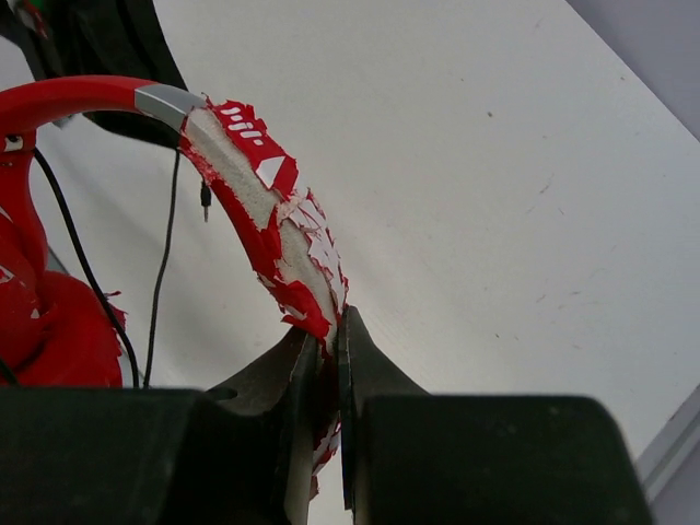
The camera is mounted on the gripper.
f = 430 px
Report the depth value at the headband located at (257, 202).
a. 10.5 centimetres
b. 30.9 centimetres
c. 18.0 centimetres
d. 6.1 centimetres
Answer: a.
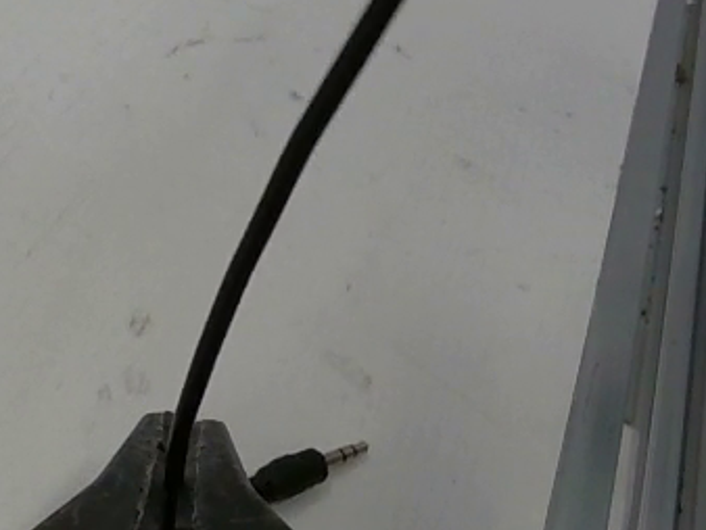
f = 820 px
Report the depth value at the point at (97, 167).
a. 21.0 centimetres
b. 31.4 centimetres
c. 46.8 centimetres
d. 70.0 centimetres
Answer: a.
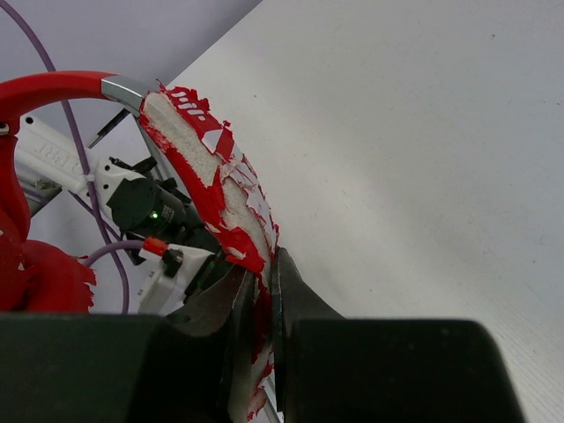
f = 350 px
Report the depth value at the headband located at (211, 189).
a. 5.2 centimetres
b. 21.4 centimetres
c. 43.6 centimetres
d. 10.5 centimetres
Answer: d.
